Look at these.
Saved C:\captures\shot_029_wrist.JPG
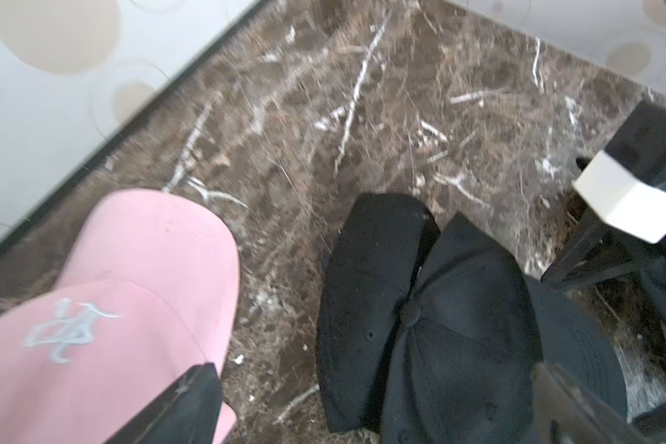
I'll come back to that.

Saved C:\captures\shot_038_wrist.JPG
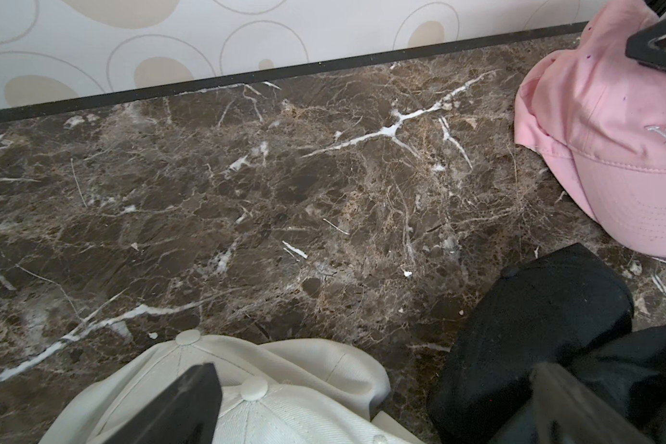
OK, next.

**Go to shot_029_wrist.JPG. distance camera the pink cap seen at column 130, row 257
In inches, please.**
about 10.6 in

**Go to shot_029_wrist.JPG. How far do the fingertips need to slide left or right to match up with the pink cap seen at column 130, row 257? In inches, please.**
7.9 in to the left

